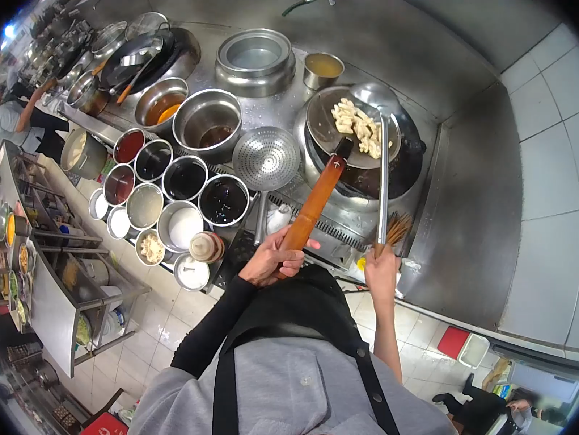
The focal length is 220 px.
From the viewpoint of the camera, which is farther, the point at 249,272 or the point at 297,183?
the point at 297,183

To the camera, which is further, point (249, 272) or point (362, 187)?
point (362, 187)

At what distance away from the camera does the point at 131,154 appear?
26.68 inches

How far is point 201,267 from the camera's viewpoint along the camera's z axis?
2.165 feet

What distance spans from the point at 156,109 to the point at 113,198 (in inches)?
15.87

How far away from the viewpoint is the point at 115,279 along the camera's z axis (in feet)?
4.11

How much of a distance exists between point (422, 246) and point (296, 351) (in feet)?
2.49

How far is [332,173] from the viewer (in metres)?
0.53

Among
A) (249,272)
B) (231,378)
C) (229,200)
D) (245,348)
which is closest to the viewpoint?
(231,378)

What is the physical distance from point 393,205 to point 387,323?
1.914ft

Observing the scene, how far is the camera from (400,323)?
150.2cm

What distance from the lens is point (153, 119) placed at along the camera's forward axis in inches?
29.59

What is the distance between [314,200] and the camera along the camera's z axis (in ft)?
1.64

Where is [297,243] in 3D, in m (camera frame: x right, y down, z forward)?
(0.017, 0.052, 0.447)

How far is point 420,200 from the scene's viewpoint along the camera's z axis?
86.0 centimetres

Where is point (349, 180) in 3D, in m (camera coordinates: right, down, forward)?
(0.201, -0.125, 0.720)

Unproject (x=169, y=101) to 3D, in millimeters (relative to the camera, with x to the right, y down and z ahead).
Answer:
(-503, -487, 743)

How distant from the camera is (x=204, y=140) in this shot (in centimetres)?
84.8

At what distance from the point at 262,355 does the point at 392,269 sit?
306mm

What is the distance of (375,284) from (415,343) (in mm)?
1721

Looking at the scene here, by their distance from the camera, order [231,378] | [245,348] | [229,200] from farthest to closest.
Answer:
[229,200] > [245,348] > [231,378]

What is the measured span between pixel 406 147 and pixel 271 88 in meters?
0.63

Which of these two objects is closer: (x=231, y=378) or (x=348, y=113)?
(x=231, y=378)
